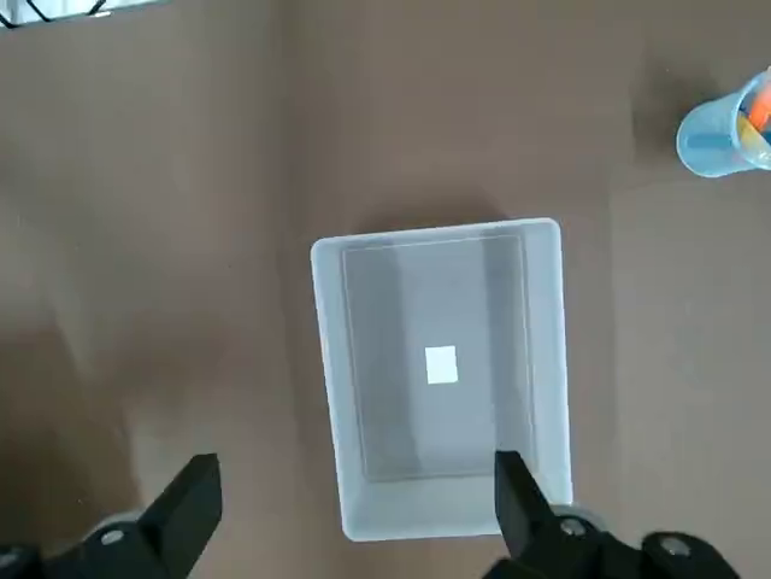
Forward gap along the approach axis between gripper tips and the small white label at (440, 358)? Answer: 40.3cm
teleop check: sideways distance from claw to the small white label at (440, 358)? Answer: 7.1cm to the right
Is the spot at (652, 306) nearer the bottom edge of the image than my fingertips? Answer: no
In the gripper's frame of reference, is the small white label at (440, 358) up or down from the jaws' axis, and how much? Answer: 7.3cm down
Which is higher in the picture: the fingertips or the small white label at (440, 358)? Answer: the small white label at (440, 358)
